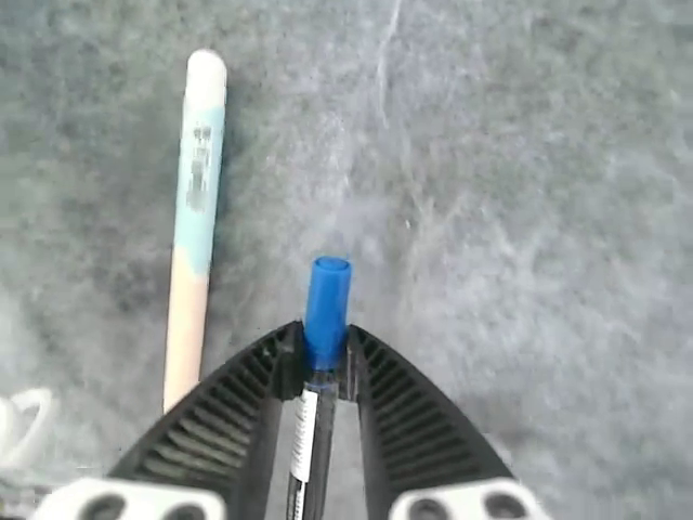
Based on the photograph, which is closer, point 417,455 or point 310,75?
point 417,455

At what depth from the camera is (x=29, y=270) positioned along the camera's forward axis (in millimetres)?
187

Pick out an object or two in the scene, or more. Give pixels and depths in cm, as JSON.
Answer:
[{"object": "blue cap", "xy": [326, 298], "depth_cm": 12.4}, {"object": "pencil", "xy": [196, 207], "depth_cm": 15.7}]

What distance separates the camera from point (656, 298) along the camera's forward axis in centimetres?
17.0

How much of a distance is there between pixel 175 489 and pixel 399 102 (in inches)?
4.96

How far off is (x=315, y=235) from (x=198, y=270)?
0.04m

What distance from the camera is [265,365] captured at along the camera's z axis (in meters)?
0.12

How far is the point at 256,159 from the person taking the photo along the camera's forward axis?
6.51 inches

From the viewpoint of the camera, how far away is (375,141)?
0.531ft

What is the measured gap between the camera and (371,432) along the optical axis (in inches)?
3.79

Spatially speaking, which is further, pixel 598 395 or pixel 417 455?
pixel 598 395

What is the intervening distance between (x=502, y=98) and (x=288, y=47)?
7.0 cm

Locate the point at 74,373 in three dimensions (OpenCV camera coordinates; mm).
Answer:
(-115, 46, 198)

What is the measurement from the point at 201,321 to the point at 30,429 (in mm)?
103

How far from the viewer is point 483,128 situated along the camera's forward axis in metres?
0.16

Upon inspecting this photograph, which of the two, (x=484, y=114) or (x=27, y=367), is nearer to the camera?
(x=484, y=114)

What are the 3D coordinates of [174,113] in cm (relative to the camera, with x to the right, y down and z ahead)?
(-6.1, -4.9, 16.4)

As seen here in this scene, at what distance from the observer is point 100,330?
19.1 cm
